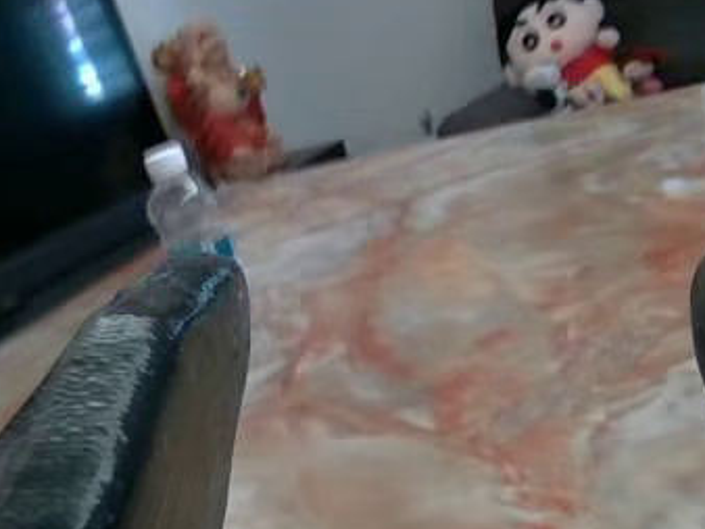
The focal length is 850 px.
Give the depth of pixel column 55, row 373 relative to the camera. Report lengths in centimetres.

6.8

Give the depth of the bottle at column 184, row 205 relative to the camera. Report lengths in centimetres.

63.9

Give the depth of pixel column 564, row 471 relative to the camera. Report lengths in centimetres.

34.5

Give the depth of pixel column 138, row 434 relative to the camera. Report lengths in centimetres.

6.1

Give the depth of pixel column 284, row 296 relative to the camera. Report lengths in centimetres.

67.5

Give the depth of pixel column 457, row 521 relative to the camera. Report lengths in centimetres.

33.5

